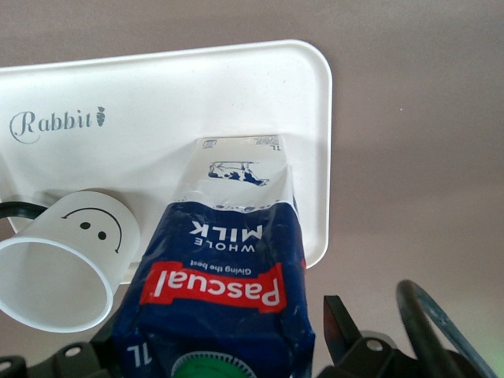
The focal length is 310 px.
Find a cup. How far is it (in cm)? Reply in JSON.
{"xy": [64, 265], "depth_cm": 27.6}
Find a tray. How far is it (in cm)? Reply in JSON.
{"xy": [111, 125], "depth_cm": 26.2}
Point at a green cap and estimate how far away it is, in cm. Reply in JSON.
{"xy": [200, 366], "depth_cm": 10.2}
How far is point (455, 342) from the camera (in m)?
0.33
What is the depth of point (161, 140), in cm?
26.8
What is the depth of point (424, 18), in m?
0.23
